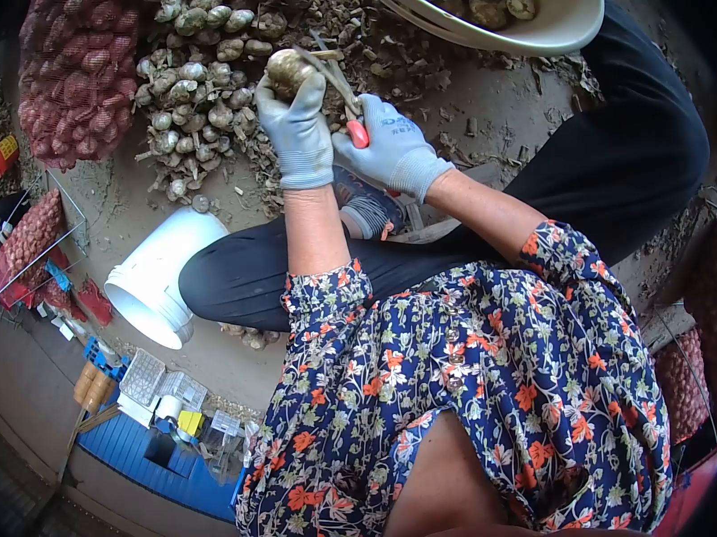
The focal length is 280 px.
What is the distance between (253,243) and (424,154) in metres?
0.28

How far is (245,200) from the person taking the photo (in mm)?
719

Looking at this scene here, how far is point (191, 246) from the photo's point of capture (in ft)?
2.11

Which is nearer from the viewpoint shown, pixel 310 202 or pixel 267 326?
pixel 310 202

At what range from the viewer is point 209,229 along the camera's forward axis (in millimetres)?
702

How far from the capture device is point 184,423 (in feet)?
13.83

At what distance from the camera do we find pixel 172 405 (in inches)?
88.27

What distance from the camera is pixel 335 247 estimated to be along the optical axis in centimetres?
32.5

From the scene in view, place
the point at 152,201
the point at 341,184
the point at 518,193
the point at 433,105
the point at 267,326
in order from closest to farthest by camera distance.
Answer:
the point at 518,193 < the point at 267,326 < the point at 433,105 < the point at 341,184 < the point at 152,201

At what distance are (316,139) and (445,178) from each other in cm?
13.8

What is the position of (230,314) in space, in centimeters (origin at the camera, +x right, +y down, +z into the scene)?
(-19.6, 7.0, 38.8)

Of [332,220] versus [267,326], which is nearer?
[332,220]

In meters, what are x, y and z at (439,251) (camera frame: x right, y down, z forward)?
(0.113, -0.024, 0.374)

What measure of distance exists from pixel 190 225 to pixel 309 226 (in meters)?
0.58

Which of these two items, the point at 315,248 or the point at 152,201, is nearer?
the point at 315,248

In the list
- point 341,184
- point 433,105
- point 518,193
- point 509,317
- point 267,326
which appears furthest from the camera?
point 341,184

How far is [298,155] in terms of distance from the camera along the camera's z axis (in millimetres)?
260

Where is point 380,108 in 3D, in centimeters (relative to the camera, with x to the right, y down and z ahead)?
(2.7, -17.9, 27.2)

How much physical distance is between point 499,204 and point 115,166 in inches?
46.31

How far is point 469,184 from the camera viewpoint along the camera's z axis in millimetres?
259

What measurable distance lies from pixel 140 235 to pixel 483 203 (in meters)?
1.27

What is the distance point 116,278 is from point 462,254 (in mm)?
790

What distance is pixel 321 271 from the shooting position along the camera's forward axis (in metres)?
0.32
